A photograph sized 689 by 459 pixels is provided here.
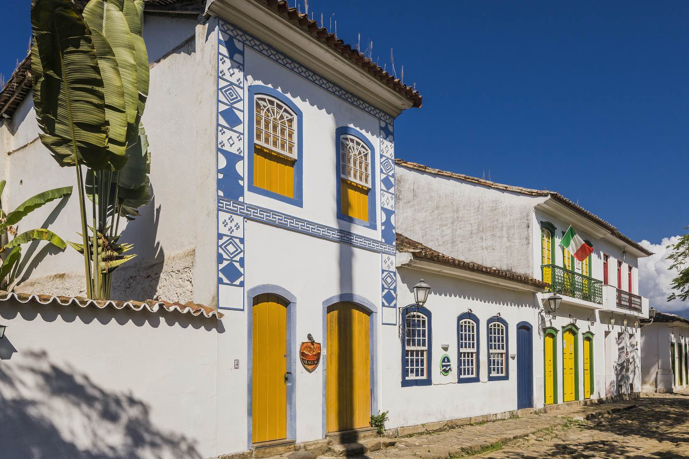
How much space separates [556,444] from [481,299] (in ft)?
12.3

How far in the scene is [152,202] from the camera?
31.0 feet

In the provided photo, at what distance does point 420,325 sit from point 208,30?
667cm

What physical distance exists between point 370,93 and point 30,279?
6.90m

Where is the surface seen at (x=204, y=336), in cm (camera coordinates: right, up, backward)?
(-171, -131, -792)

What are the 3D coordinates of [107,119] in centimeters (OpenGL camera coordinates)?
(-276, 128, -768)

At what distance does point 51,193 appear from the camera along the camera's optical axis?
410 inches

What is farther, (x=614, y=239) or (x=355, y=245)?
(x=614, y=239)

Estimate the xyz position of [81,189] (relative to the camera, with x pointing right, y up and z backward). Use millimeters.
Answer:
(-3019, 463, -7595)

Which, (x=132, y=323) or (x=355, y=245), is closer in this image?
(x=132, y=323)

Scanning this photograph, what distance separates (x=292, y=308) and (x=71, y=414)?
3.44 metres

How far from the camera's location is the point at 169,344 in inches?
297

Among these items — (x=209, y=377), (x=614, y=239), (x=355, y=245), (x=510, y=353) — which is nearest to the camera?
(x=209, y=377)

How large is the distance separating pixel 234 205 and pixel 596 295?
51.2 feet

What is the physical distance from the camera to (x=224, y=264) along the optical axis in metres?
8.21

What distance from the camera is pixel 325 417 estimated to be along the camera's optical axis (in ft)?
31.6

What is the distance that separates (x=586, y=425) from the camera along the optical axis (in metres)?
14.5

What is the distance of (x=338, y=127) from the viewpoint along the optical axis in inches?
421

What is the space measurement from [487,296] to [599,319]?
8654mm

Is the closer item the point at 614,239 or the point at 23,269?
the point at 23,269

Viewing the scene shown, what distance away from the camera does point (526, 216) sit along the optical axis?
54.8 ft

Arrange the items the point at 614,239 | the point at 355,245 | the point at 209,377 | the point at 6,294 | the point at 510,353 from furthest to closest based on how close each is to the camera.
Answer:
1. the point at 614,239
2. the point at 510,353
3. the point at 355,245
4. the point at 209,377
5. the point at 6,294

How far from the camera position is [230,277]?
326 inches
